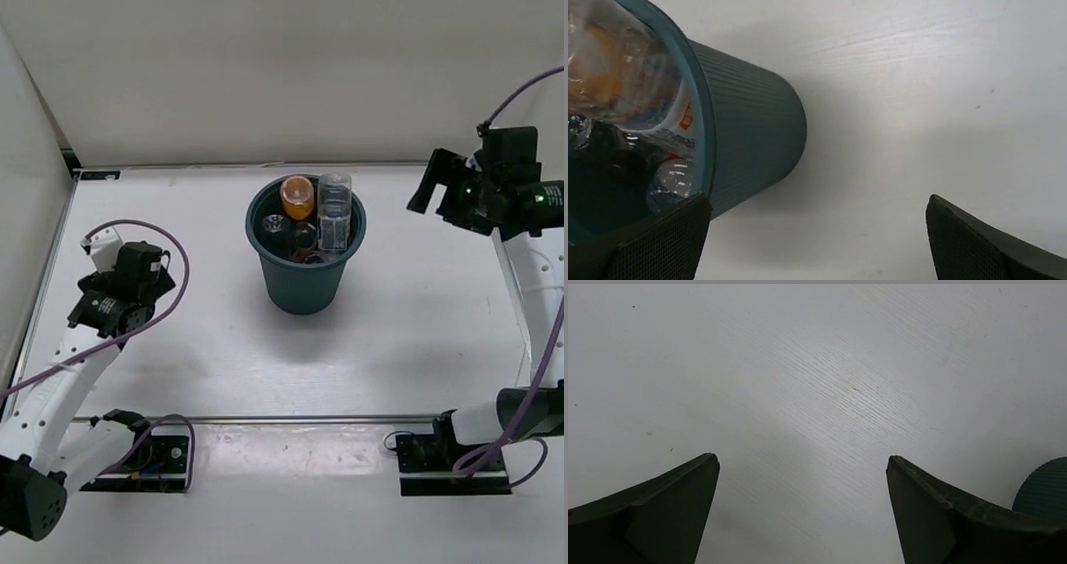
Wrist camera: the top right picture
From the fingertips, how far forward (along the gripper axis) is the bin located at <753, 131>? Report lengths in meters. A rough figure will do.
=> I'd say 0.14 m.
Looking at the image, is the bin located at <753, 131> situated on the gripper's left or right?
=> It's left for the bin located at <753, 131>.
